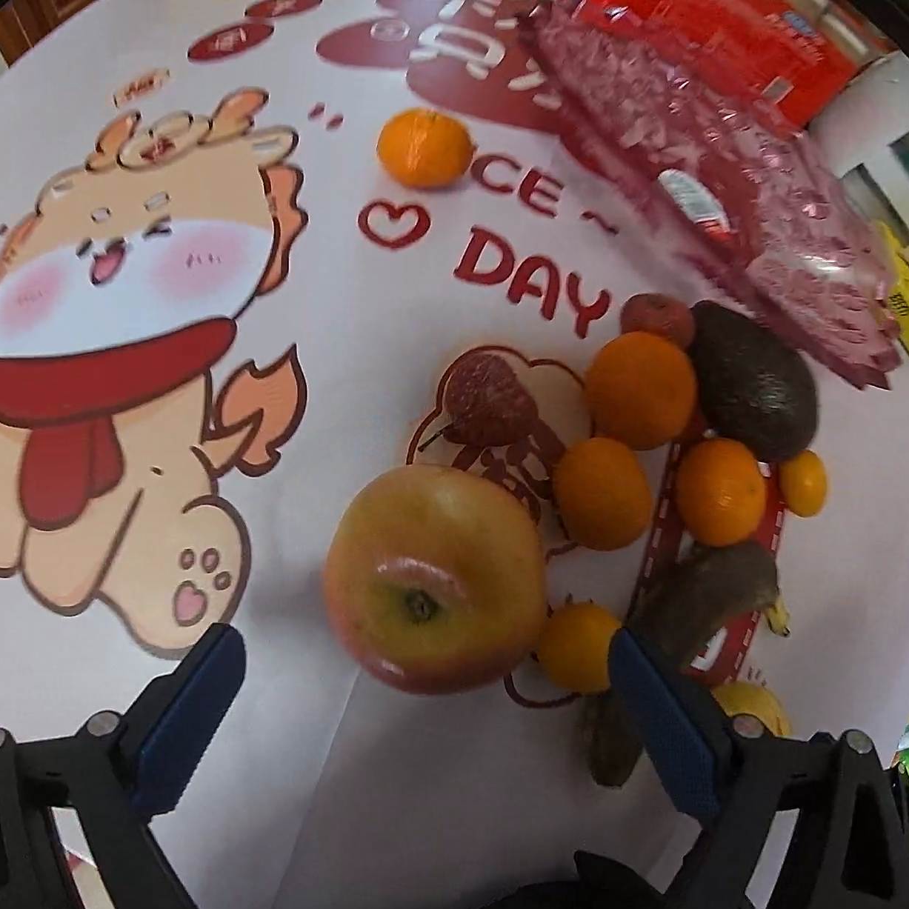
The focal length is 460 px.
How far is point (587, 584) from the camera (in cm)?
17.2
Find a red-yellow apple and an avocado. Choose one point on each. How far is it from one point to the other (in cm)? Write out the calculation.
Red-yellow apple: pixel (435, 560), depth ≈ 10.7 cm
Avocado: pixel (756, 389), depth ≈ 14.6 cm
Offset across the image ≈ 14.7 cm
Depth offset = 14.6 − 10.7 = 3.9 cm
Total distance = √(offset across the image² + depth offset²) = √(14.7² + 3.9²) = 15.2 cm
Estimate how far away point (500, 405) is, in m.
0.139
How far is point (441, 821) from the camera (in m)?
0.158
